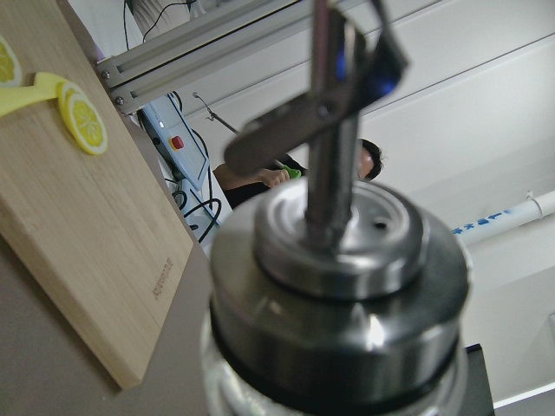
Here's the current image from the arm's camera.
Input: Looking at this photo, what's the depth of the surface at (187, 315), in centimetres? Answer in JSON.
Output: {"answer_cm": 46.1}
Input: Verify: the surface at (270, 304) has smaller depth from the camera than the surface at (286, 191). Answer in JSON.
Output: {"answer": true}
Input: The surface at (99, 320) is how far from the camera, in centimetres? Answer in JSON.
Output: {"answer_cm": 29.0}
